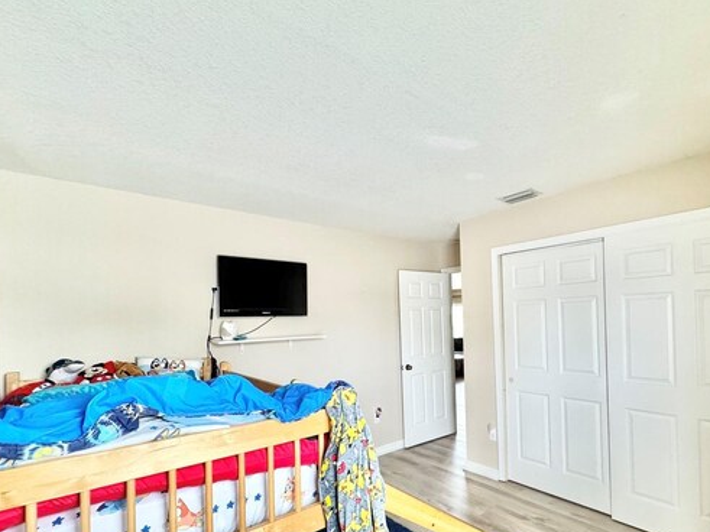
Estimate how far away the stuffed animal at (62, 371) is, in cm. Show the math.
Endpoints: (44, 371), (85, 371)
Physical span ≈ 22.7 cm
Span in pixels = 85 - 44 = 41 px
Focal length ≈ 350 px
Distance from the camera = focal length · physical span / span in pixels = 350 · 22.7 / 41 = 193.8 cm
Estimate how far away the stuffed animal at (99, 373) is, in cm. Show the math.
Endpoints: (82, 375), (115, 369)
Physical span ≈ 18.9 cm
Span in pixels = √((115 - 82)² + (375 - 369)²) = 34 px
Distance from the camera = focal length · physical span / span in pixels = 350 · 18.9 / 34 = 194.6 cm
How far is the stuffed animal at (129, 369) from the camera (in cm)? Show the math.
Endpoints: (115, 374), (144, 371)
Physical span ≈ 16.7 cm
Span in pixels = √((144 - 115)² + (374 - 371)²) = 29 px
Distance from the camera = focal length · physical span / span in pixels = 350 · 16.7 / 29 = 201.6 cm
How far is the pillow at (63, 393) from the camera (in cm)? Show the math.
Endpoints: (27, 396), (114, 381)
Physical span ≈ 35.9 cm
Span in pixels = √((114 - 27)² + (396 - 381)²) = 88 px
Distance from the camera = focal length · physical span / span in pixels = 350 · 35.9 / 88 = 142.8 cm
